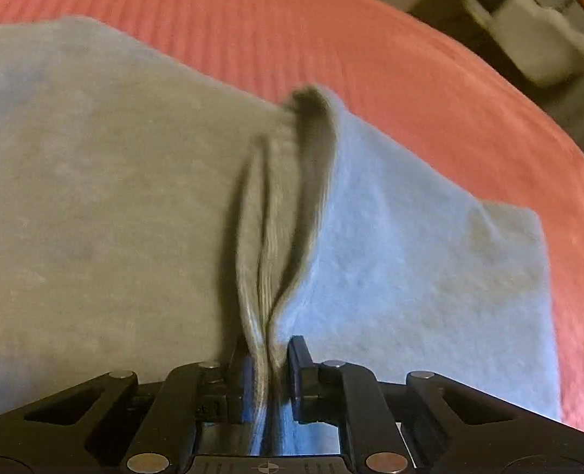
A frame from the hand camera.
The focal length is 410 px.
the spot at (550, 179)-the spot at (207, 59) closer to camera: The spot at (207, 59).
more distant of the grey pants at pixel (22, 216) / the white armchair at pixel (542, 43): The white armchair.
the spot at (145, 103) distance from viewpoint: 0.184 m.
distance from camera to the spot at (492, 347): 0.213 m.
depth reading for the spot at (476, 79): 0.540 m.
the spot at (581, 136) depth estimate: 1.333 m.
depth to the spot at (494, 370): 0.206 m.
